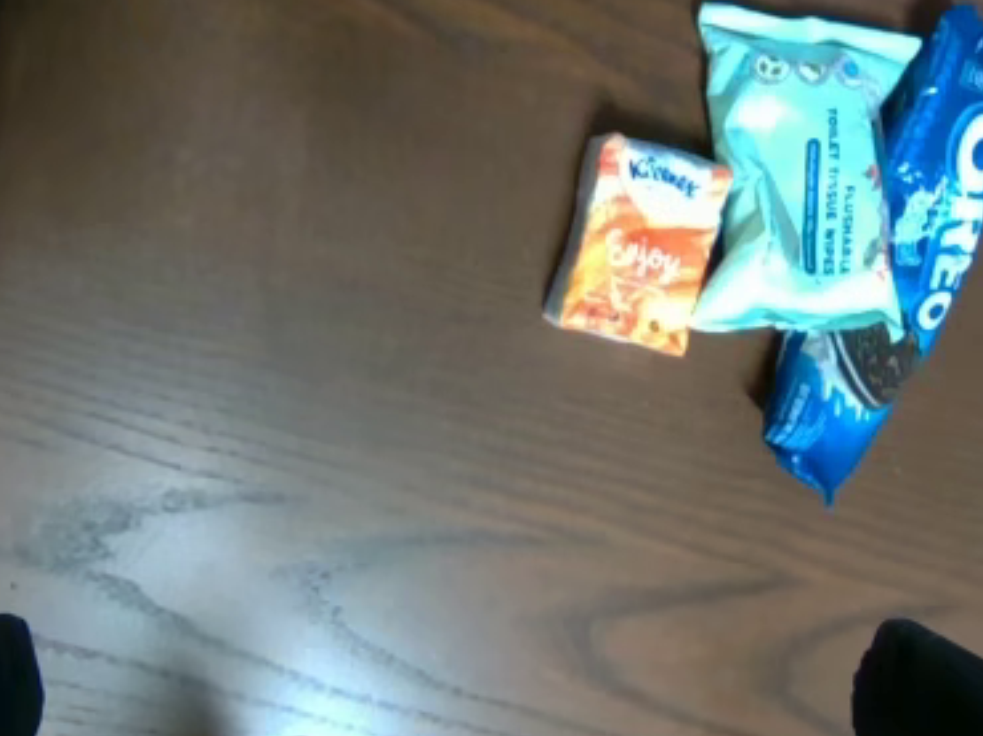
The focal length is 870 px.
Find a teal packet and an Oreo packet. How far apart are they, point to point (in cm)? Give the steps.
Teal packet: pixel (803, 73), depth ~ 31.0 cm
Oreo packet: pixel (846, 370), depth ~ 33.3 cm
Difference across the image ~ 11.1 cm
Depth difference = 33.3 - 31.0 = 2.3 cm
Straight-line distance = sqrt(difference across the image**2 + depth difference**2) = sqrt(11.1**2 + 2.3**2) = 11.3 cm
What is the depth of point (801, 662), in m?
0.38
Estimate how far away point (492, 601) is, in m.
0.35
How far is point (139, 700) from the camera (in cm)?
33.6
